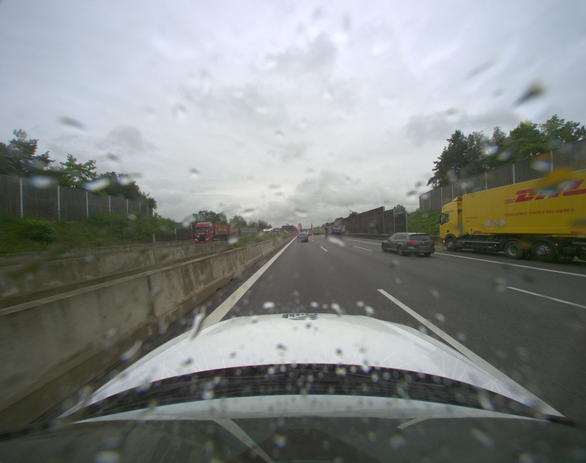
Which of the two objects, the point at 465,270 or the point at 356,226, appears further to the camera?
the point at 356,226

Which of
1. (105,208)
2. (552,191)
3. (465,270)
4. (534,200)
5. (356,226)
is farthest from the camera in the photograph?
(356,226)

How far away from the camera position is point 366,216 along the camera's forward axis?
53558 mm

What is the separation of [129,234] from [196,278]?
39901mm

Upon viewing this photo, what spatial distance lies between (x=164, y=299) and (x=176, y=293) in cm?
34

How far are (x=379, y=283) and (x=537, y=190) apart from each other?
10.6m

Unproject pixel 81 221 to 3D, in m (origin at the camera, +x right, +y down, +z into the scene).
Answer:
(-33.11, -1.37, 33.65)

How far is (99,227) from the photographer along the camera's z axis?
1341 inches

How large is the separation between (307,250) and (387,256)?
22.9ft

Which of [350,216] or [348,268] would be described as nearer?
[348,268]

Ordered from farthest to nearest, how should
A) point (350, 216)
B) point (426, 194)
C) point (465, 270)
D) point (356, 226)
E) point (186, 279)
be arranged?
point (350, 216)
point (356, 226)
point (426, 194)
point (465, 270)
point (186, 279)

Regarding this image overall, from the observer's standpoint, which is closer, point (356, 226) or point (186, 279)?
point (186, 279)

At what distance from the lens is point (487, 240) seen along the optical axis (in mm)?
13447

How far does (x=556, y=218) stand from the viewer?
9.77 m

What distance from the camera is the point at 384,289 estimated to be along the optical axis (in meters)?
5.67

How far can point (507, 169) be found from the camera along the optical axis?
89.9 feet

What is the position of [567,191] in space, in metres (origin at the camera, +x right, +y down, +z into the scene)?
(11.54, -1.64, 9.35)

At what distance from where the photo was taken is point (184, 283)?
169 inches

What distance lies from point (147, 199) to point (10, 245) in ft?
111

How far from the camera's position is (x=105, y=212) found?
124ft

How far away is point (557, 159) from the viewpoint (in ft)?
71.8

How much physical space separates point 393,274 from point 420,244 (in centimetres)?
523

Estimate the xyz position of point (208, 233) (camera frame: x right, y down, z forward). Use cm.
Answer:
(-1544, 52, 3834)
